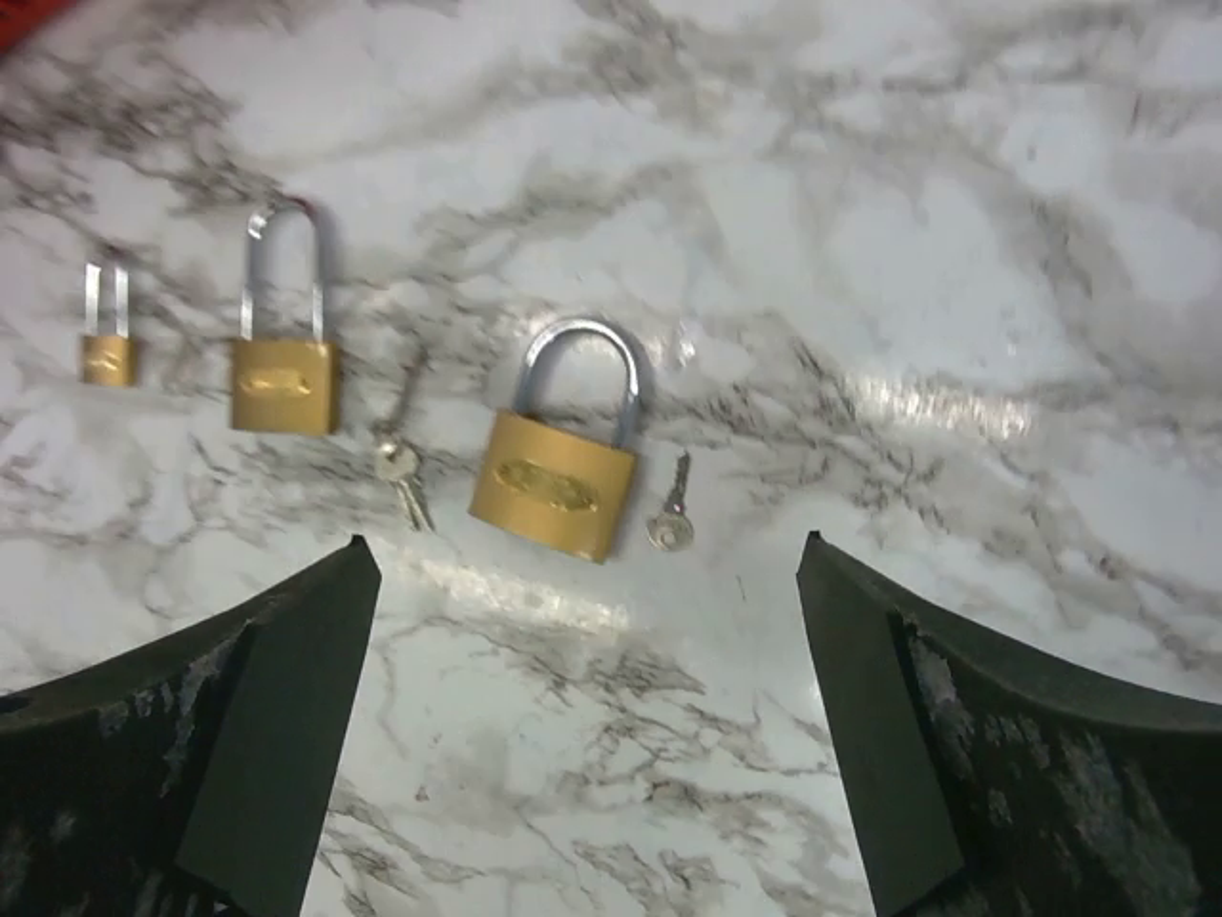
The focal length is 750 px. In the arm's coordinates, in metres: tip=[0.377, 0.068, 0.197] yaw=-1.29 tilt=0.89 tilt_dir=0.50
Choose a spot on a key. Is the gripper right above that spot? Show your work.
Key: pixel (396, 463)
Going straight down, the gripper lands at: (710, 501)
Offset right in the picture: about -0.151 m
Offset up in the picture: about 0.019 m
Picture right, in the arm's axes = (cos(yaw), sin(yaw)) = (cos(-1.29), sin(-1.29)) = (0.277, -0.961)
Picture up, in the arm's axes = (-sin(yaw), cos(yaw)) = (0.961, 0.277)
Move = offset right * picture right + offset up * picture up = -0.151 * (0.277, -0.961) + 0.019 * (0.961, 0.277) = (-0.024, 0.150) m
Goal = tip + move = (0.377, 0.068) + (-0.024, 0.150) = (0.353, 0.218) m
Length of the move = sqrt((-0.024)^2 + 0.150^2) = 0.152 m
Lined up (within 0.02 m)? 0.152 >= 0.02, so no
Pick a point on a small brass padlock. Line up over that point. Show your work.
Small brass padlock: pixel (107, 354)
Going straight down, the gripper lands at: (710, 501)
Offset right in the picture: about -0.317 m
Offset up in the picture: about 0.078 m
Picture right, in the arm's axes = (cos(yaw), sin(yaw)) = (cos(-1.29), sin(-1.29)) = (0.277, -0.961)
Picture up, in the arm's axes = (-sin(yaw), cos(yaw)) = (0.961, 0.277)
Move = offset right * picture right + offset up * picture up = -0.317 * (0.277, -0.961) + 0.078 * (0.961, 0.277) = (-0.013, 0.326) m
Goal = tip + move = (0.377, 0.068) + (-0.013, 0.326) = (0.364, 0.394) m
Length of the move = sqrt((-0.013)^2 + 0.326^2) = 0.326 m
Lined up before the move (within 0.02 m)? 0.326 >= 0.02, so no
